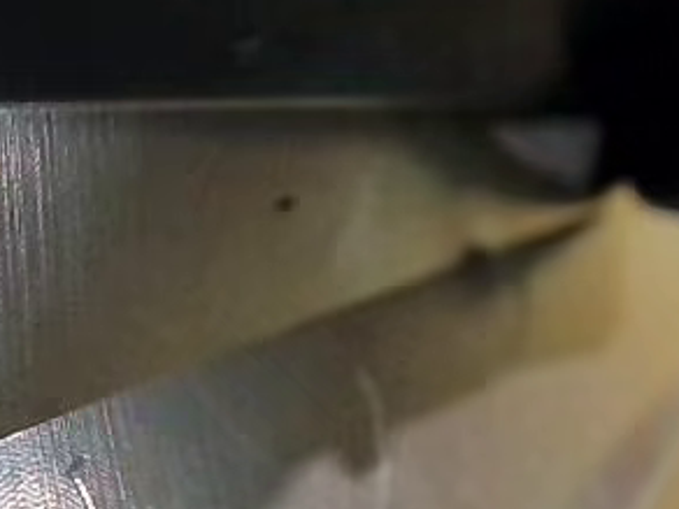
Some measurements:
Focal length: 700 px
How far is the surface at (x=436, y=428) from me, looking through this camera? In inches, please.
About 4 in.
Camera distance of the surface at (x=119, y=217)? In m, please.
About 0.06 m.
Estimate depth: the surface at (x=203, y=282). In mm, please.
About 69 mm.
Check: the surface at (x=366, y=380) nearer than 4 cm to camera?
No.
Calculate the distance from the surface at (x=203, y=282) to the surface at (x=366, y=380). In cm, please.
About 3 cm.
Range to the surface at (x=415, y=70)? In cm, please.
About 8 cm.
